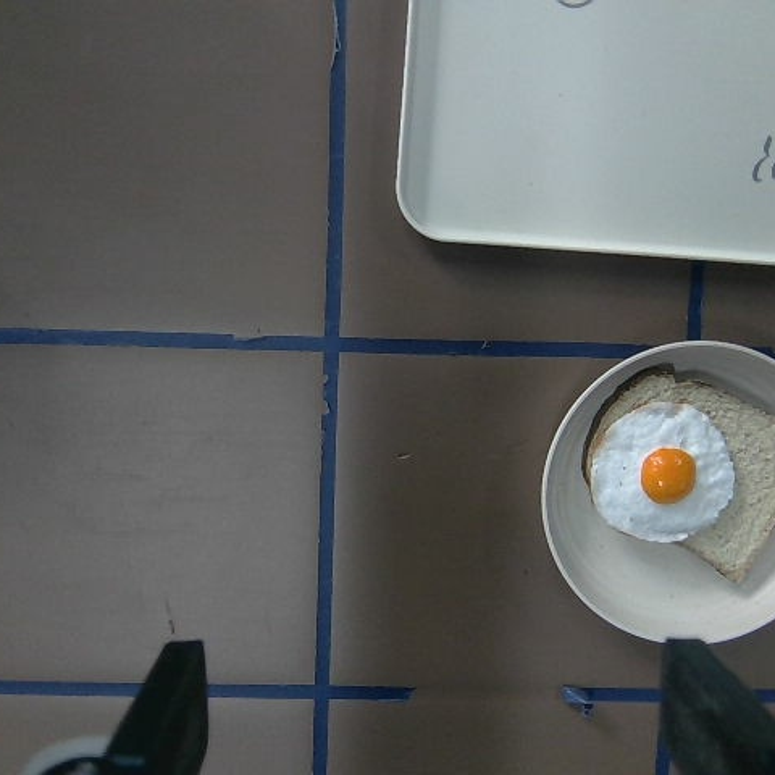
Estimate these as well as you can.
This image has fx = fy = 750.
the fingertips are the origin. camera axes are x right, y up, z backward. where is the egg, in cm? [17.2, 1.3, -31.3]
